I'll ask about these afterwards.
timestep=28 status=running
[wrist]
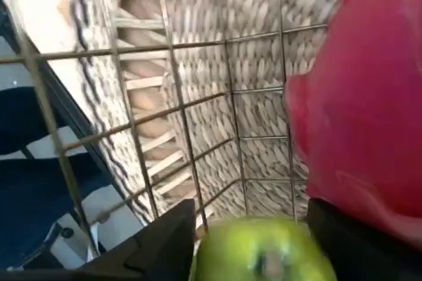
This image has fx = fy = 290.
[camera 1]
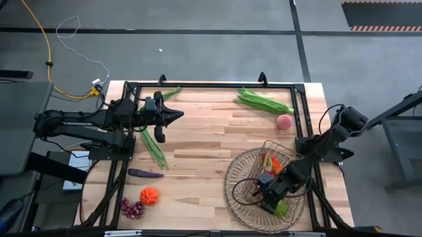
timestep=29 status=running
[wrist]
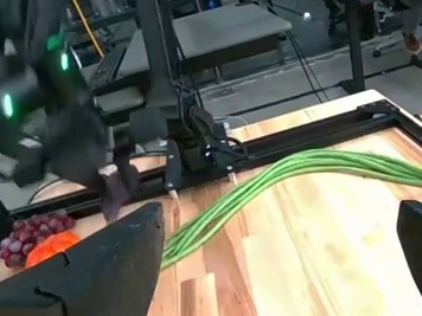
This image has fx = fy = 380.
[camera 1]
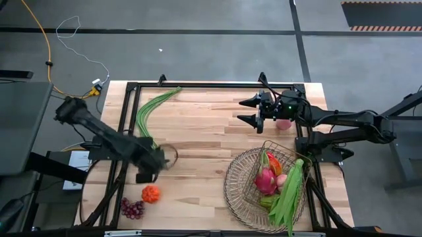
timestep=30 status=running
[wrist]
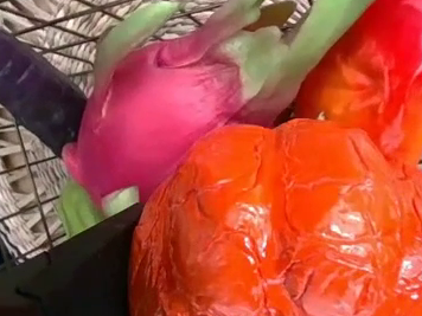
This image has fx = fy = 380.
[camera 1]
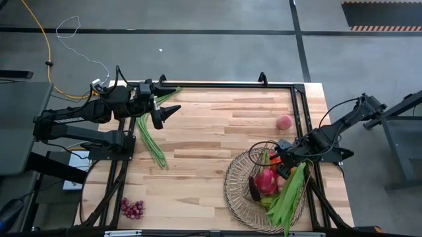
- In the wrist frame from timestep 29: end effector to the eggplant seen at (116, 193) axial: 13.4 inches
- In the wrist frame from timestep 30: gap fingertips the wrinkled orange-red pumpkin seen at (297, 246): 1.6 inches
